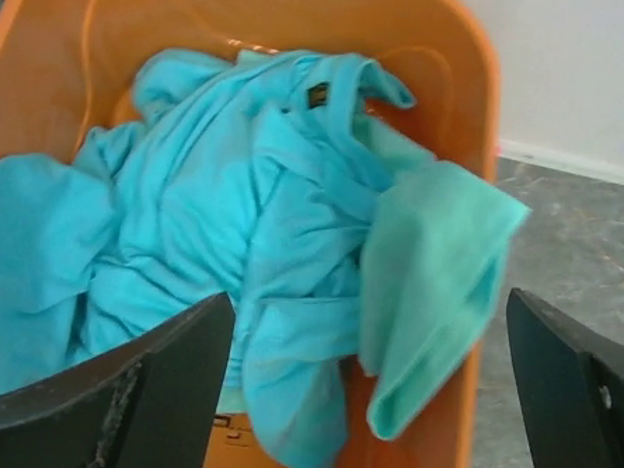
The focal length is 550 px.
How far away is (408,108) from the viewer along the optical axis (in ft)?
1.399

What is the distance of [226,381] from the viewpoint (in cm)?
37.4

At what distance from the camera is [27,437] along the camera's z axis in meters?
0.065

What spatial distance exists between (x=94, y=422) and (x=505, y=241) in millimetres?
237

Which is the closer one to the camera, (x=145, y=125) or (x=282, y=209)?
(x=282, y=209)

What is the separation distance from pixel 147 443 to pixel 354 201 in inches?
12.27

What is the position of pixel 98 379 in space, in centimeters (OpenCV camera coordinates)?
(-3.3, 2.3, 9.1)

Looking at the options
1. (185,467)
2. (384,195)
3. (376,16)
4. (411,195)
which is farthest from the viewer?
(376,16)

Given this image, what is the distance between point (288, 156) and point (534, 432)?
0.952 feet

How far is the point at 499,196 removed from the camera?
0.282 m

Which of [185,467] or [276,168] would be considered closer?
[185,467]

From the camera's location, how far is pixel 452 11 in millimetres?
335

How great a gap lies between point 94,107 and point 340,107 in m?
0.179

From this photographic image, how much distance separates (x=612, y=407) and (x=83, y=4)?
37.5 cm

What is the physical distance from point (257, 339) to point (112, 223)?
4.89 inches

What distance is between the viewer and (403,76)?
1.349 feet

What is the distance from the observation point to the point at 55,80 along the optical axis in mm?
356

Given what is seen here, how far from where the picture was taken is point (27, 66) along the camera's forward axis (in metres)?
0.325

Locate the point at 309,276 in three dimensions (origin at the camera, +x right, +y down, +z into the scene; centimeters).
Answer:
(-0.1, 2.9, 37.7)

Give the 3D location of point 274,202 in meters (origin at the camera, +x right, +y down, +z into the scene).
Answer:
(-0.025, -0.022, 0.388)

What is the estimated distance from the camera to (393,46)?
0.390 metres

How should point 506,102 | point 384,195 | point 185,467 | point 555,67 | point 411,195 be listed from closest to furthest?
point 185,467
point 411,195
point 384,195
point 555,67
point 506,102

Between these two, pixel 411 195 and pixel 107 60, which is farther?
pixel 107 60
